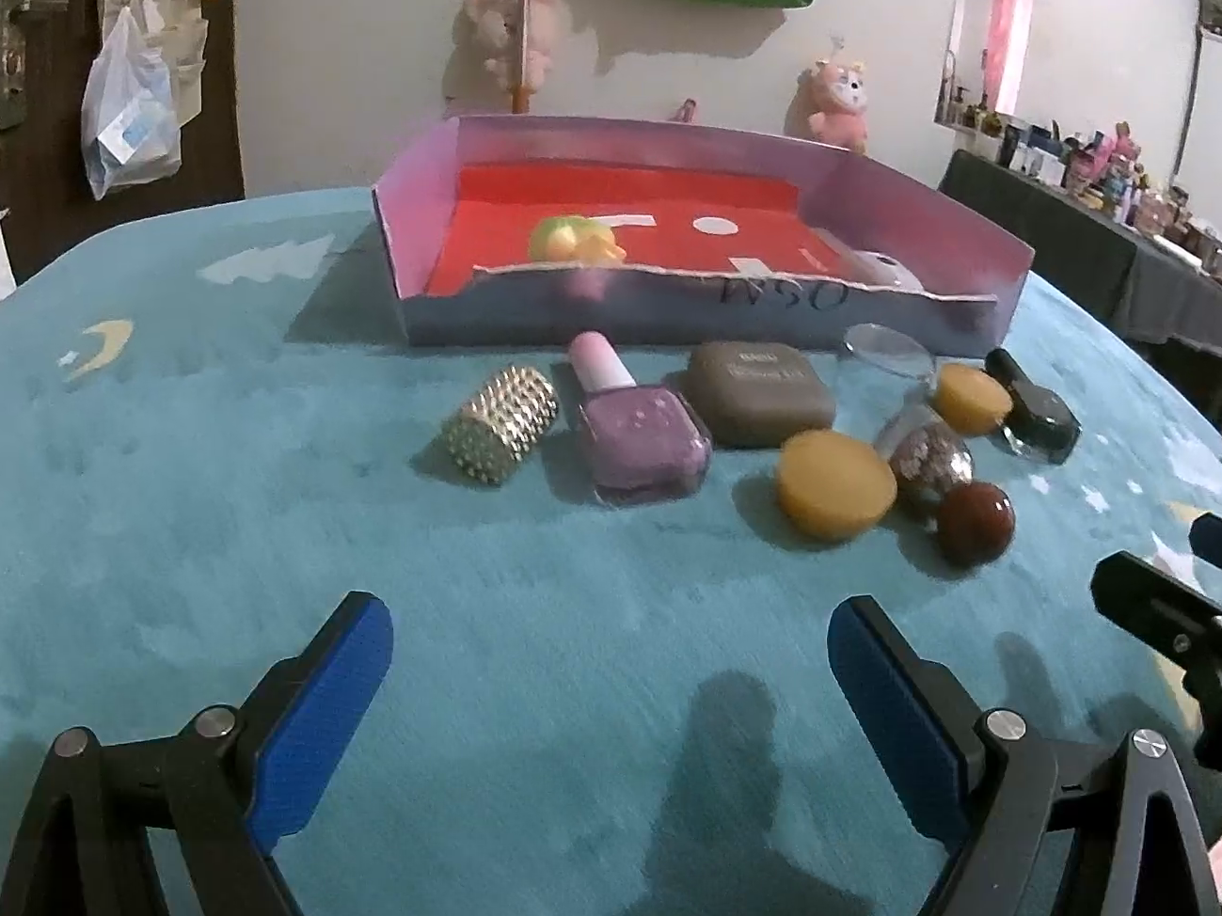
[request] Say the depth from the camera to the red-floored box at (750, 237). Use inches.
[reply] 14.7 in
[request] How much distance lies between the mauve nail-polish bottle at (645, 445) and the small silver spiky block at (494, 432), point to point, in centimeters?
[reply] 4.3 cm
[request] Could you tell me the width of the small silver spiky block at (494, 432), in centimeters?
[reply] 2.3 cm
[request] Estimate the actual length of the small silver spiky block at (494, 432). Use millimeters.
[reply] 38 mm
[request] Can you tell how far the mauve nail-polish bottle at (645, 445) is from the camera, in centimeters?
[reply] 16.6 cm
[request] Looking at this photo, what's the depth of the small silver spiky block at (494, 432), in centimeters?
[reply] 16.0 cm
